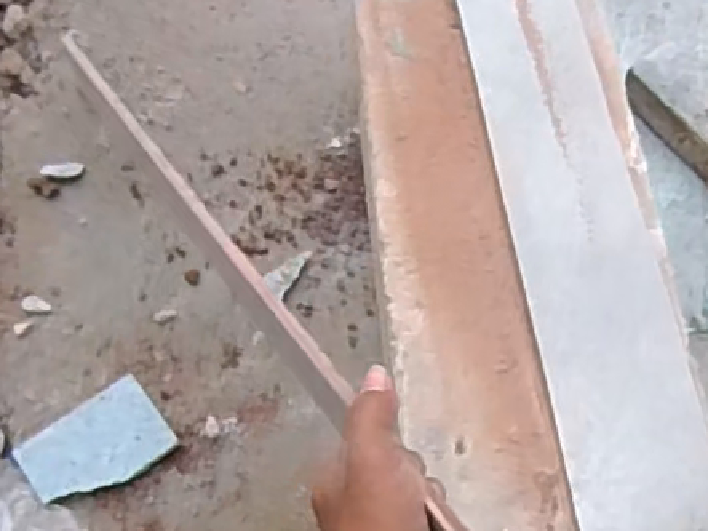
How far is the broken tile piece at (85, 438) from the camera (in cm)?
66.1
